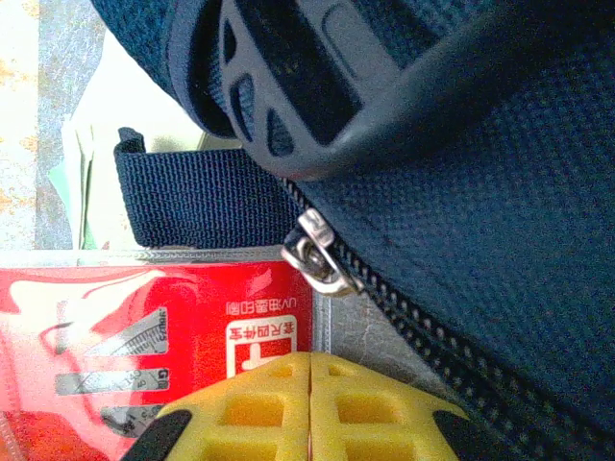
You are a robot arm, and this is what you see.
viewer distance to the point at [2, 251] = 17.6 inches.
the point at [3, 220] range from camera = 17.2 inches.
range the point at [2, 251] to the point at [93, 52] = 13.9 inches.
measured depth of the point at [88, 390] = 3.2 inches.
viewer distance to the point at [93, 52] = 8.9 inches.
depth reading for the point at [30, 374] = 3.2 inches.
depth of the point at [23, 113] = 16.5 inches.
